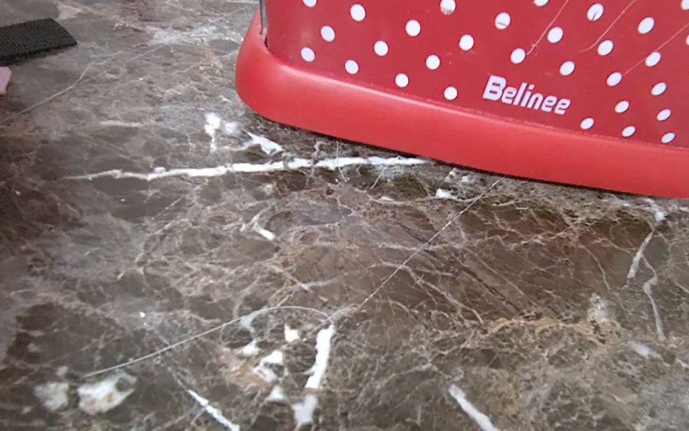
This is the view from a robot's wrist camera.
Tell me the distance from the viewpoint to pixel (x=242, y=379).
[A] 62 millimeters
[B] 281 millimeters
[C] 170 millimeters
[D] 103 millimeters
C
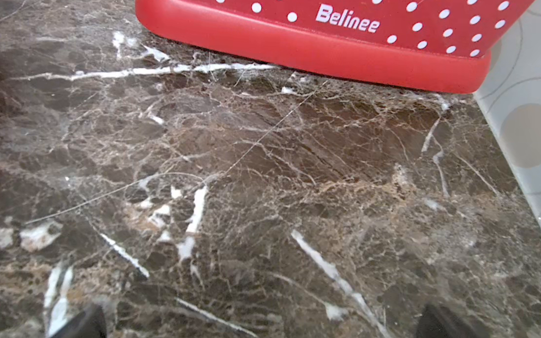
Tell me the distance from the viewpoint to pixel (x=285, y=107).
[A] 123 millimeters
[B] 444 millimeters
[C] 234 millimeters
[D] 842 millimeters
C
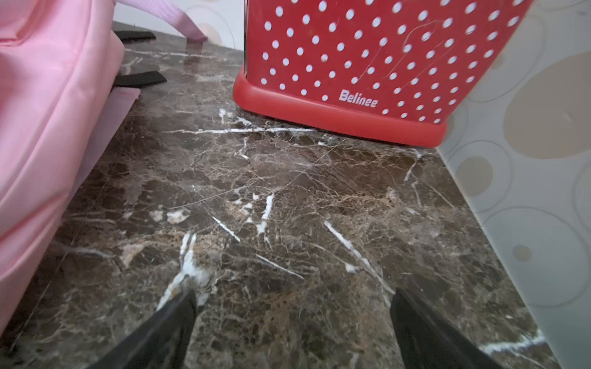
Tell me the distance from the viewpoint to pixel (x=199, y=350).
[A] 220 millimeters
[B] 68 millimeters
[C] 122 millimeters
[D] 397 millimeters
C
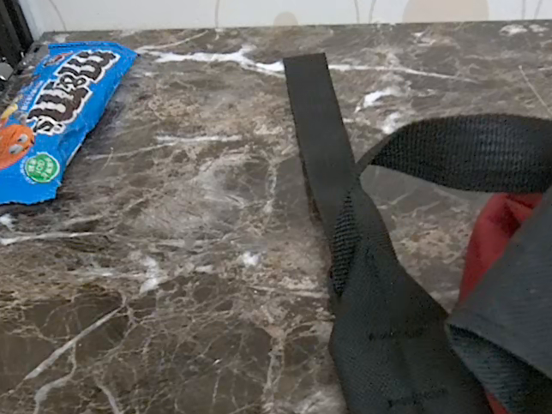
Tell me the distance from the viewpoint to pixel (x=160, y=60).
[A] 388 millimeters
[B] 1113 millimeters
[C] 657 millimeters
A
